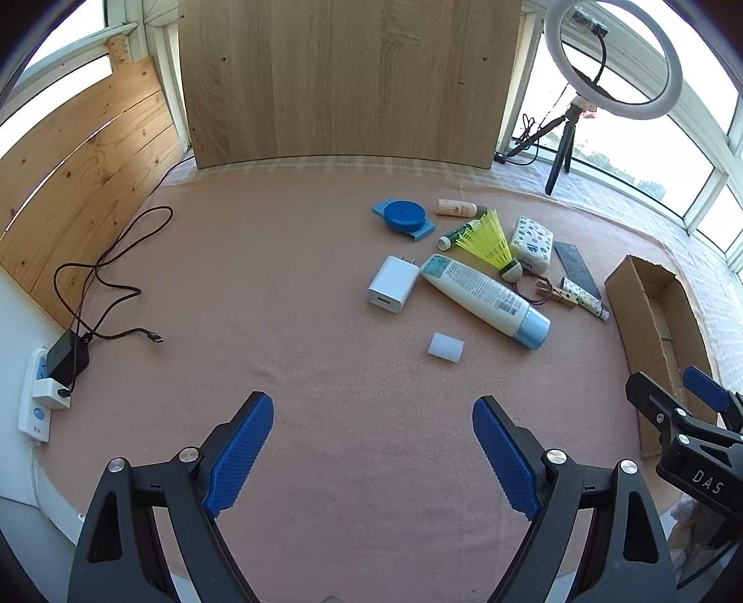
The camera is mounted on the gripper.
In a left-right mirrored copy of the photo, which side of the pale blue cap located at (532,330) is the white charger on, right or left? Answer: Right.
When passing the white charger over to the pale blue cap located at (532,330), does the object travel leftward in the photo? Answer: No.
